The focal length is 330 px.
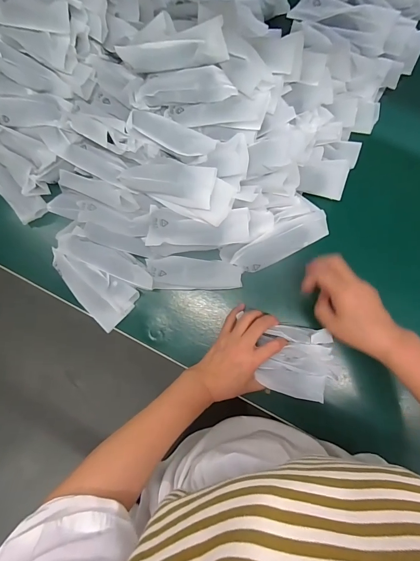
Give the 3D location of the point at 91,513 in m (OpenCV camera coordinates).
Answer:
(-0.104, 0.204, 0.286)

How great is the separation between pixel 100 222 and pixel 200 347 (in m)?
0.254

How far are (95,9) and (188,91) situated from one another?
0.613ft

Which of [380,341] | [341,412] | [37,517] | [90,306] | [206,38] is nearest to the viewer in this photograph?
[37,517]

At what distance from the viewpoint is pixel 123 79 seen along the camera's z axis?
49.5cm

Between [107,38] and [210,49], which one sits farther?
[107,38]

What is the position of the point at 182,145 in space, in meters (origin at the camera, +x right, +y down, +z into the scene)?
(-0.039, -0.191, 0.462)

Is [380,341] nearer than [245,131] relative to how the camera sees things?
Yes

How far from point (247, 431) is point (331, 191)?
0.373 meters

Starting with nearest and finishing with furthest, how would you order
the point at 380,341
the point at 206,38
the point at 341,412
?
the point at 380,341 → the point at 206,38 → the point at 341,412

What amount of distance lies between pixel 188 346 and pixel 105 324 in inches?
5.49

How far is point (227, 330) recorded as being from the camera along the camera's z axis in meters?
0.469

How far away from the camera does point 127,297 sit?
0.519 metres

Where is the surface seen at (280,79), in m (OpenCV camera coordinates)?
(0.093, -0.267, 0.433)

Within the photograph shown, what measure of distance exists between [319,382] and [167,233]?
0.305 m

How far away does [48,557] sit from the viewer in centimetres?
24.0

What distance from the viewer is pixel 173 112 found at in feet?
1.573

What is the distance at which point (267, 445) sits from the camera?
0.389 meters

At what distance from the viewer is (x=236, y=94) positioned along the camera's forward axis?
1.450ft

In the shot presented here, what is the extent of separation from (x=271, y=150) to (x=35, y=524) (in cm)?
48.0

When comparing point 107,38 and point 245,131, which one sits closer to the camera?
point 245,131

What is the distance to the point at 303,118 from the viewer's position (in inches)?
18.68

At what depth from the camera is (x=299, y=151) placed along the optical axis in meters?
0.445
